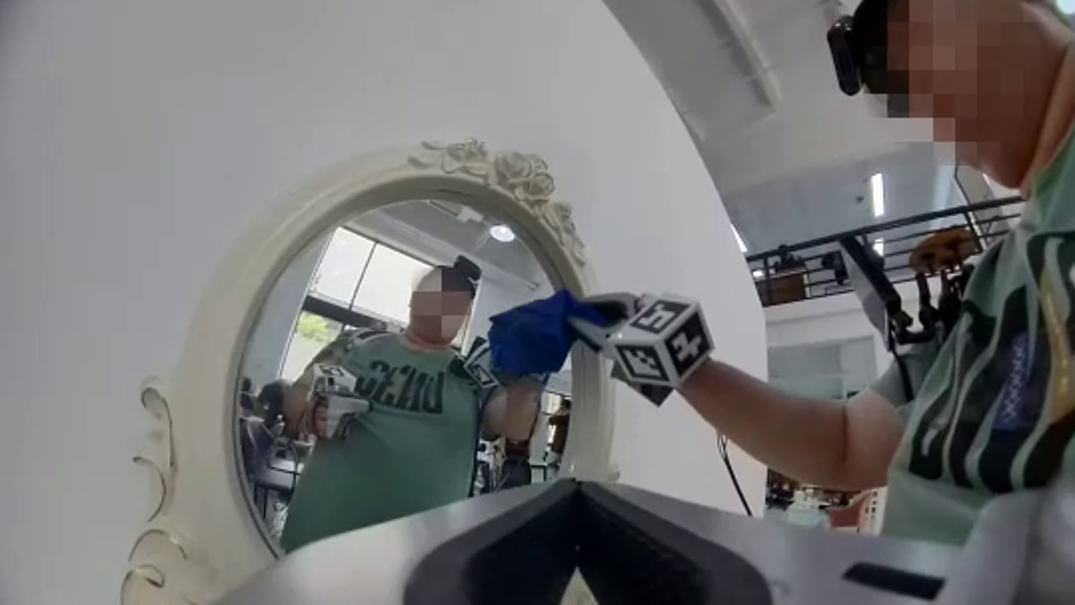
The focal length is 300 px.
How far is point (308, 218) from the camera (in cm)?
23.0
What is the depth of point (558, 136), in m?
0.539
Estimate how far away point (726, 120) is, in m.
3.856
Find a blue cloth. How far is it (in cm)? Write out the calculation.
Location: (530, 342)
Endpoints: (534, 302), (558, 370)
Size in pixels = sqrt((558 - 534)^2 + (370 - 302)^2) = 72 px
Real size: about 10.0 cm
Distance = focal length * real size / size in pixels = 300 * 10.0 / 72 = 41.7 cm
